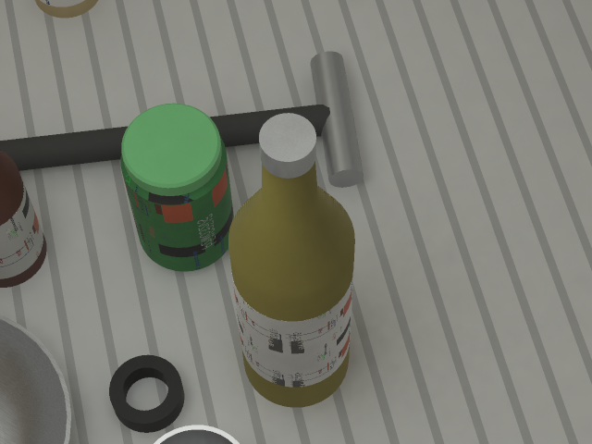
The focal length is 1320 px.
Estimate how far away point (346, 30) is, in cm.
109.3
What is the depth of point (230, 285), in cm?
98.4
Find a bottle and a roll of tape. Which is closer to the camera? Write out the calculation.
Bottle: at (292, 272), depth ~ 76.3 cm
Roll of tape: at (140, 372), depth ~ 93.9 cm
Comparison: 76.3 < 93.9
Closer to the camera: bottle
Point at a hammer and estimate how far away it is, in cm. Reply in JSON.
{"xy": [230, 127], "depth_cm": 102.1}
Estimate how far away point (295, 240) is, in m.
0.748
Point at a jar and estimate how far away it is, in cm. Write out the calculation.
Position in the image: (178, 186)
Opposite edges: (128, 193), (229, 181)
Span in pixels = sqrt((229 - 128)**2 + (193 - 181)**2) = 102 px
True span ~ 7.0 cm
Depth = focal length * true span / span in pixels = 1320 * 7.0 / 102 = 90.6 cm
